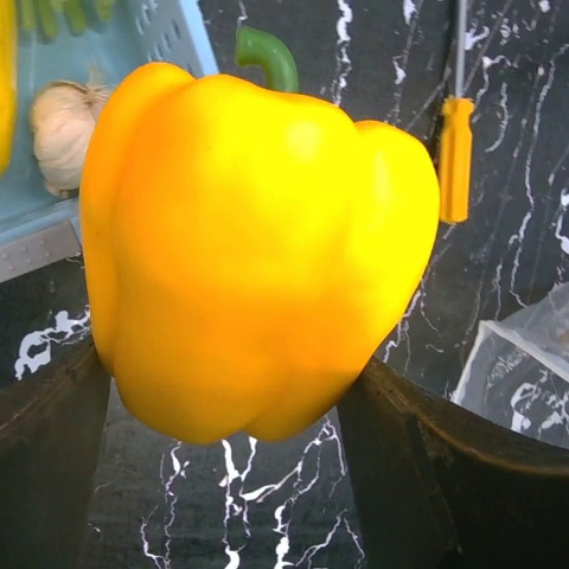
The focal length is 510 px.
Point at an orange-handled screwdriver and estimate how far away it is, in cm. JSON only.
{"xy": [455, 160], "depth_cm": 28.4}
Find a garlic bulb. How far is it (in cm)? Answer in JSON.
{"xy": [59, 130], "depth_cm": 20.3}
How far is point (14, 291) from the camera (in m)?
0.25
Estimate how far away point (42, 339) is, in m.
0.26
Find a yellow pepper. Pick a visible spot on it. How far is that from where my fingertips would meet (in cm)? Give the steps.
Where the fingertips would meet: at (221, 350), depth ≈ 14.9 cm
Yellow pepper: at (259, 249), depth ≈ 9.5 cm
Ahead = object depth − fingertip depth = 9.5 − 14.9 = -5.4 cm
Right of the fingertips ≈ 0.8 cm
Down from the fingertips ≈ -2.5 cm
Total distance = √(ahead² + right² + down²) = √((-5.4)² + 0.8² + (-2.5)²) = 6.0 cm
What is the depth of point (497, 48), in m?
0.29
